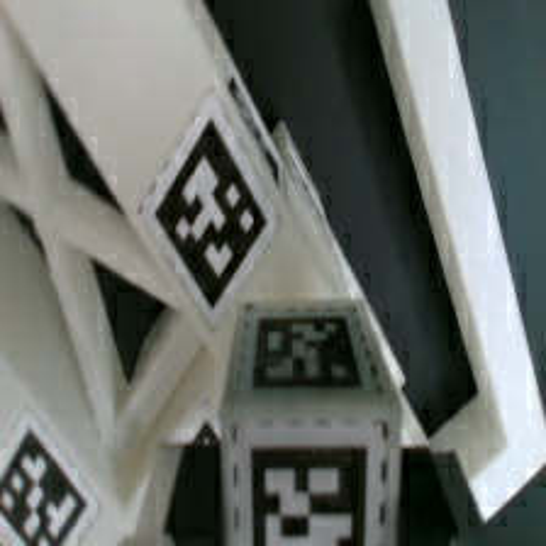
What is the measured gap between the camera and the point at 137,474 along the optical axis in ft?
0.484

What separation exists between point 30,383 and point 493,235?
19.7 cm

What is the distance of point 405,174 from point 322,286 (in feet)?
0.286

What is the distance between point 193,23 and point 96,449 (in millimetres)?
97

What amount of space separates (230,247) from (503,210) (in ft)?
0.510

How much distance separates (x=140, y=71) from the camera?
116mm

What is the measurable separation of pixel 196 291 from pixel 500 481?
0.594 ft

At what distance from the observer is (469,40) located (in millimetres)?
185

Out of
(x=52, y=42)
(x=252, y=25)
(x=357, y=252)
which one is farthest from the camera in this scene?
(x=357, y=252)

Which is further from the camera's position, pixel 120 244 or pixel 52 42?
pixel 120 244

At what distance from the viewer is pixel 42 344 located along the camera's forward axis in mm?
148

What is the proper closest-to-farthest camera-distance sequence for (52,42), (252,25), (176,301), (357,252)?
(52,42) → (176,301) → (252,25) → (357,252)

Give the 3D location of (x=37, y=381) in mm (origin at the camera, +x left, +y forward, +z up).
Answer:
(87, 141, -23)

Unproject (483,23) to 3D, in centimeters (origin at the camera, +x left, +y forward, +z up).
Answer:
(-9.8, 18.4, 6.6)

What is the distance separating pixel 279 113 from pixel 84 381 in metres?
0.108

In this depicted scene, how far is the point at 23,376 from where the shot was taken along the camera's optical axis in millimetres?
138

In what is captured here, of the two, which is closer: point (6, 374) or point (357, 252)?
point (6, 374)

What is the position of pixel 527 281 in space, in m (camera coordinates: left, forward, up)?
(-0.138, 0.213, -0.004)

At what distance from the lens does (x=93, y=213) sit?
141mm

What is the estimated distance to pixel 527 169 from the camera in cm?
20.0

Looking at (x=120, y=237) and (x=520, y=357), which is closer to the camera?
(x=120, y=237)

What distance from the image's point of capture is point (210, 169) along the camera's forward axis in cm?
12.3

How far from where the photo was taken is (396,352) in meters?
0.216
